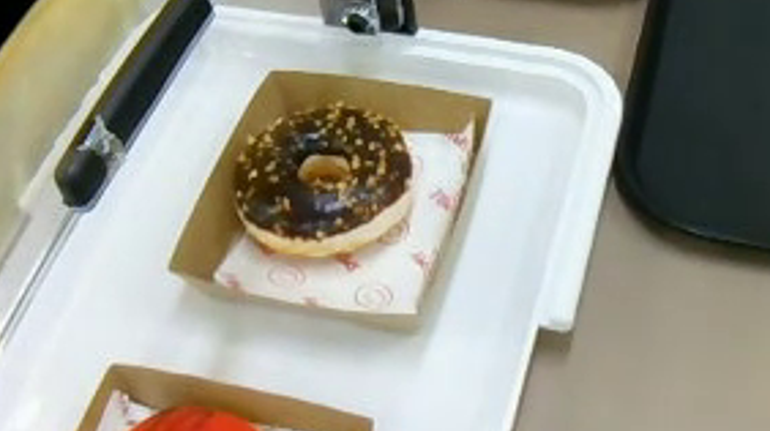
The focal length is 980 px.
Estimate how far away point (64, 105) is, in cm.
33.0
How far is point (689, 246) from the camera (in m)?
0.512
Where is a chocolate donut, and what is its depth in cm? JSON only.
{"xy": [326, 178], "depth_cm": 49.2}
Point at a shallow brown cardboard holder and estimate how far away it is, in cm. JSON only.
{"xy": [157, 388], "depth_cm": 42.8}
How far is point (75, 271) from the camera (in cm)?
49.7
